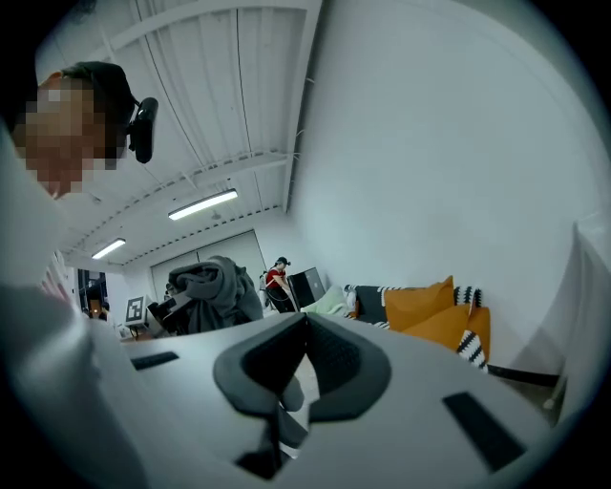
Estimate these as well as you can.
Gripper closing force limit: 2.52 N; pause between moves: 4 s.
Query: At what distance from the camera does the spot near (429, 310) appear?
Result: about 0.54 meters
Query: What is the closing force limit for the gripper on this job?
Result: The gripper's closing force limit is 2.52 N.
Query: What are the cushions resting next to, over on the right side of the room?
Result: They are next to a plain, pale wall.
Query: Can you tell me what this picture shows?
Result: It is a fisheye view past a dark two-jawed gripper into a white room with strip lights, a heap of grey cloth, some cushions, a person in the background and another person close by at the upper left.
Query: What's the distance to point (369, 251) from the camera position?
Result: about 1.20 meters
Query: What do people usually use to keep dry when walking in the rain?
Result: An umbrella or a raincoat.
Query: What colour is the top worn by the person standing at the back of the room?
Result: The person at the back is wearing a red top.
